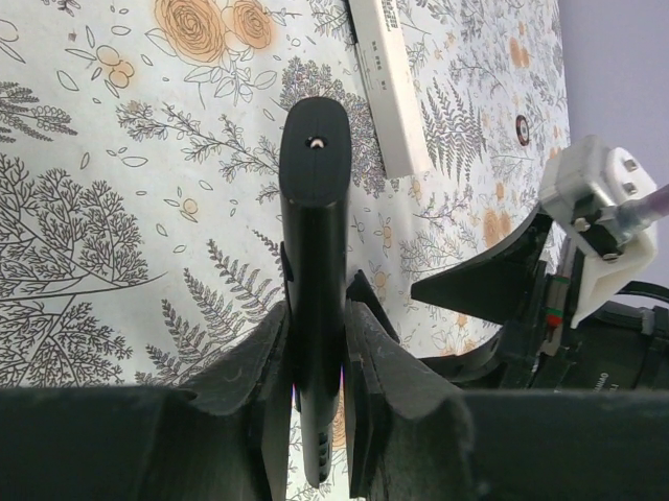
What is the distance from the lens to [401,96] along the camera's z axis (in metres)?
0.319

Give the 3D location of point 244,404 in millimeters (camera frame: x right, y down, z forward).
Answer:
(-14, 24, 68)

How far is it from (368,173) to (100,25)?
0.188 meters

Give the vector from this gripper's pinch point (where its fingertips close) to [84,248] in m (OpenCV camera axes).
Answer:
(-0.096, -0.021, 0.028)

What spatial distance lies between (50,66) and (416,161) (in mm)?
230

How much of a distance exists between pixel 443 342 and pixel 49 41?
1.114ft

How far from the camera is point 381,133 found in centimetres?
33.1

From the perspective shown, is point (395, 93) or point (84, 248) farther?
point (395, 93)

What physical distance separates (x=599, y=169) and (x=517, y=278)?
0.120m

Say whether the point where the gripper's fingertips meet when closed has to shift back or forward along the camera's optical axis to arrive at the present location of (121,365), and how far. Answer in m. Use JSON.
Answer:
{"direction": "forward", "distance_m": 0.036}

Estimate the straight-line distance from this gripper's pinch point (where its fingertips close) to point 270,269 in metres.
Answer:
0.105

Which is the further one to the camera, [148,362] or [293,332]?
[148,362]

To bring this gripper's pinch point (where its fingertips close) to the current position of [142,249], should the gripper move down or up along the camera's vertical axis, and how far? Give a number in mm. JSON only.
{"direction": "up", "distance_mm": 21}

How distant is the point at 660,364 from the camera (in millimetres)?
218

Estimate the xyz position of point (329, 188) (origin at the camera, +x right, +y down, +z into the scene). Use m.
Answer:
(-0.001, -0.011, 0.081)

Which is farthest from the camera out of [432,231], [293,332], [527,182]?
[527,182]

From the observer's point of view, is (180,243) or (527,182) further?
(527,182)

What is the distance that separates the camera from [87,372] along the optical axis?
17.5 centimetres

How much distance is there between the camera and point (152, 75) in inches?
8.07

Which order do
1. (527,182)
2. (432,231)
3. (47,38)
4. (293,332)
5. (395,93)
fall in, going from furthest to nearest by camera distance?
1. (527,182)
2. (432,231)
3. (395,93)
4. (47,38)
5. (293,332)

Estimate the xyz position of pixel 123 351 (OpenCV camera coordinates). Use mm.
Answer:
(-88, 42, 186)

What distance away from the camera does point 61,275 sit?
0.560 ft

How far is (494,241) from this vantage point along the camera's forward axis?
0.490 m

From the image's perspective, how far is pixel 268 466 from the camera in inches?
3.67

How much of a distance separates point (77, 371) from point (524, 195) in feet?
1.771

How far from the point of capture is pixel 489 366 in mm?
215

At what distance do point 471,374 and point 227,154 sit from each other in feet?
0.547
